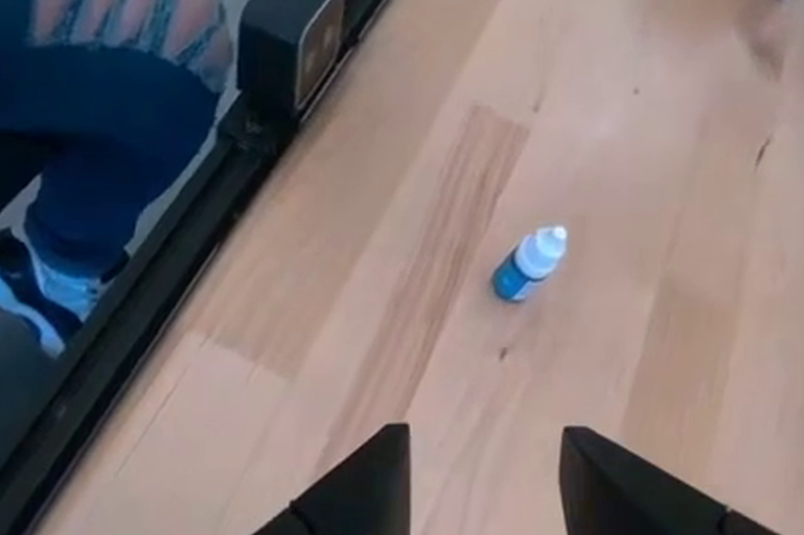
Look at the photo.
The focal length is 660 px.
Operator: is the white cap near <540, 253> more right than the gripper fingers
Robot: yes
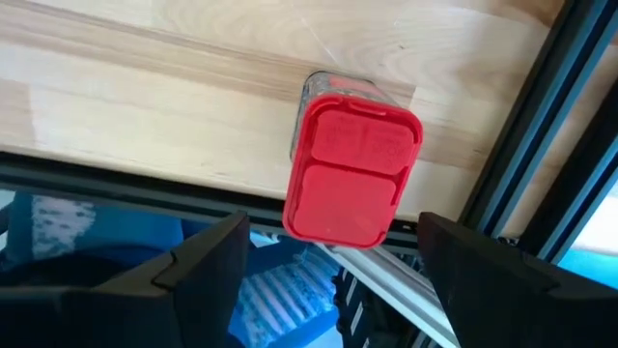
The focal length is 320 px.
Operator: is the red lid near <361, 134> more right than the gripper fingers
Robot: yes
